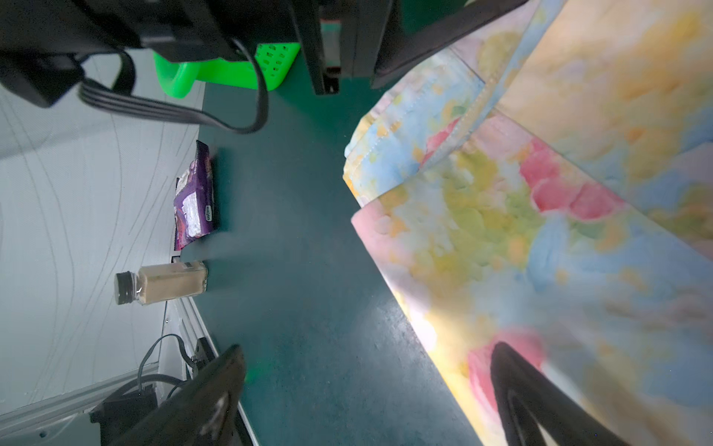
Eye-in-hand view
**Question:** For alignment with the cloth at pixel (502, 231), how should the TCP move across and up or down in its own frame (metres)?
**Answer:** right: 0.072 m, up: 0.027 m

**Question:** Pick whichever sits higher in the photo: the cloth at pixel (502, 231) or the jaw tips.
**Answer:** the cloth at pixel (502, 231)

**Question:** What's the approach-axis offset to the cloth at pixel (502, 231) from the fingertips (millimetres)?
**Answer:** around 48 mm

